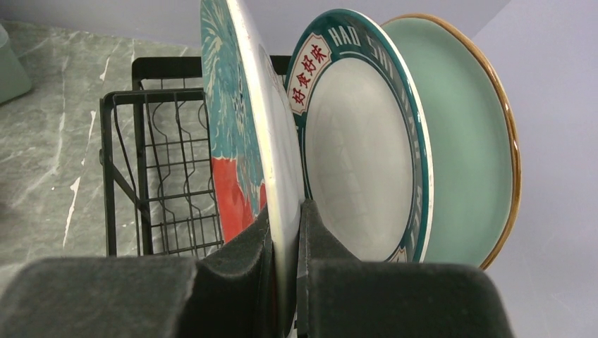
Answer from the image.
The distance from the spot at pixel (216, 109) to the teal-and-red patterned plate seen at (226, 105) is 2.5cm.
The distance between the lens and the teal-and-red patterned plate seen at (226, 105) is 22.7cm.
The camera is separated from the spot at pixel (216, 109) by 24.8cm.
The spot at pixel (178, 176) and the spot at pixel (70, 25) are 33.6cm apart.
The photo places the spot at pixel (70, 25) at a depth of 52.2cm.
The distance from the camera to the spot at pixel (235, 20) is 10.6cm.
